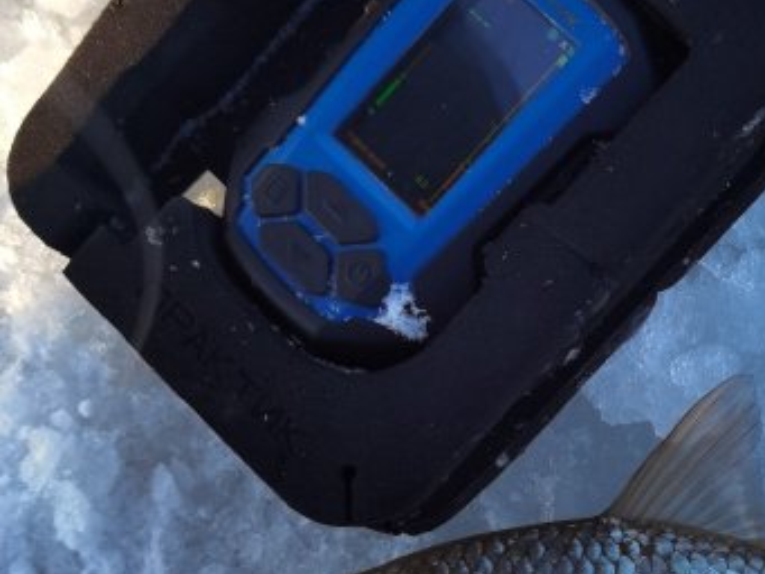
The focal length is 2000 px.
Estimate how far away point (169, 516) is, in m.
0.581
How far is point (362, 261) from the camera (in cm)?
52.2
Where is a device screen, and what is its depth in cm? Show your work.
Position in the image: (454, 88)
Endpoints: (378, 173), (532, 5)
Span in pixels = sqrt((532 - 378)^2 + (173 - 5)^2) = 228 px
Actual span: about 5.9 cm
Depth = focal length * actual span / span in pixels = 2000 * 5.9 / 228 = 51.8 cm
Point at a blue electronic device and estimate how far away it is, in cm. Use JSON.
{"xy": [431, 131], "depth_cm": 51.8}
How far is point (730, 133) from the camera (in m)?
0.506
